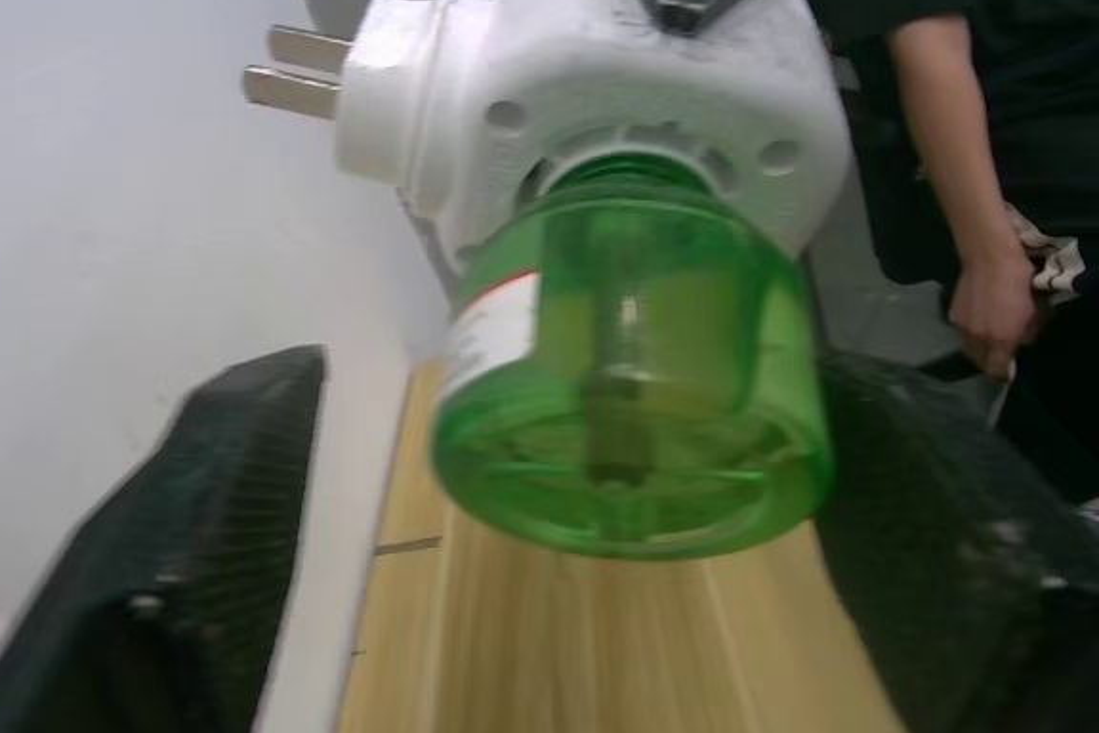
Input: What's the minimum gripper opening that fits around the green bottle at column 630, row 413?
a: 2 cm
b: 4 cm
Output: b
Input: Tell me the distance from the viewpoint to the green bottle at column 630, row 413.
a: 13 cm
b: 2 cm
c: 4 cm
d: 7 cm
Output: d
